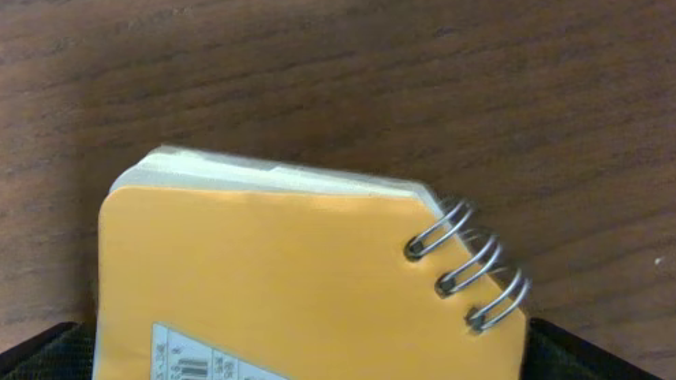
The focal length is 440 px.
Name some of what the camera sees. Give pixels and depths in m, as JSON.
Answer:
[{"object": "yellow spiral-bound notepad", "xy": [291, 306], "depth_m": 0.077}, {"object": "wooden table", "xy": [275, 44], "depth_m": 0.091}]

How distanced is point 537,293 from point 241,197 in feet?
0.22

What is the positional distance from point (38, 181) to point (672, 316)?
14.1 centimetres

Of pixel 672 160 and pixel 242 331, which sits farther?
pixel 672 160

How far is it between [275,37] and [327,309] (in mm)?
55

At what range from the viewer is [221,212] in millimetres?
76

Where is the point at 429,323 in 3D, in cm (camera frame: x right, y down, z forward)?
(1.6, 2.3, 7.9)

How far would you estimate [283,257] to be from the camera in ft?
0.25

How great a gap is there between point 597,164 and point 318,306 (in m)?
0.07

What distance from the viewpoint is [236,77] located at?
91mm

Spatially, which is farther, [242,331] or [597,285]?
[597,285]

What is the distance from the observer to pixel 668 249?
0.10 metres

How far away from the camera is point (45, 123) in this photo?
0.293 ft

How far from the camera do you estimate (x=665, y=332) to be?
0.10 m

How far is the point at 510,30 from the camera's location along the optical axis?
94mm

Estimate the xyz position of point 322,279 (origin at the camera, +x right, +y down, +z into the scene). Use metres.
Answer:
(-0.003, 0.015, 0.077)

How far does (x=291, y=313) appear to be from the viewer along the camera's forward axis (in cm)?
7.7
